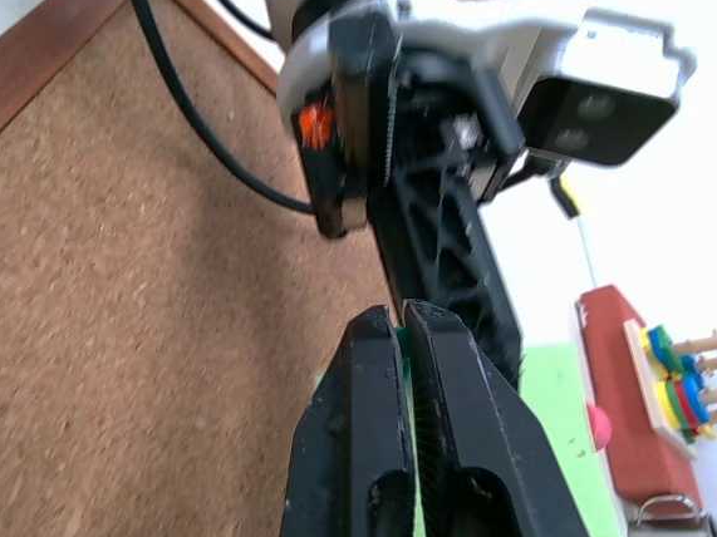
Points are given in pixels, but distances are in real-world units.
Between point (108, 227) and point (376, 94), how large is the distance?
0.10 m

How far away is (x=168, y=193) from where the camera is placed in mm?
184

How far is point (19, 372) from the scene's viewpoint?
0.12 metres

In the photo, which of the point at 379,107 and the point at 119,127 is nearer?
the point at 379,107

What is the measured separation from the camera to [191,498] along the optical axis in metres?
0.15

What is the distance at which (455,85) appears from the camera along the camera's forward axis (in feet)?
0.41

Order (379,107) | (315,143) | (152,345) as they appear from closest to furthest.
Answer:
1. (379,107)
2. (315,143)
3. (152,345)

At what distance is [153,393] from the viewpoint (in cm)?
15.1

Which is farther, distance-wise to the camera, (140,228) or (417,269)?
(140,228)

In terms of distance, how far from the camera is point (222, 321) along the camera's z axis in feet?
0.60

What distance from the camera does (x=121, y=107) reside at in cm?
18.1

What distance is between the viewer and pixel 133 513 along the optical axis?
0.440 feet

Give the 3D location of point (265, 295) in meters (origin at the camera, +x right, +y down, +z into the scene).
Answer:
(-0.038, 0.011, 0.203)

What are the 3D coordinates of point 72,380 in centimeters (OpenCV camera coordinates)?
(-7.9, 3.1, 13.4)

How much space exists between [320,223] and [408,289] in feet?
0.10

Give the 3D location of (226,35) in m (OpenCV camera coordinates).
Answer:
(-0.065, -0.115, 0.241)

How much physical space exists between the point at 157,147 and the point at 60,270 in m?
0.07

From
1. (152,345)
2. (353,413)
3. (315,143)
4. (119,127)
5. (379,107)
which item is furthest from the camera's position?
(119,127)

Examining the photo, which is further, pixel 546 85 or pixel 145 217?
pixel 145 217

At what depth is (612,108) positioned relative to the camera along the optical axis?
0.14 m

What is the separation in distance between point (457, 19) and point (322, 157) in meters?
0.05

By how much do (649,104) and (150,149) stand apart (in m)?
0.17
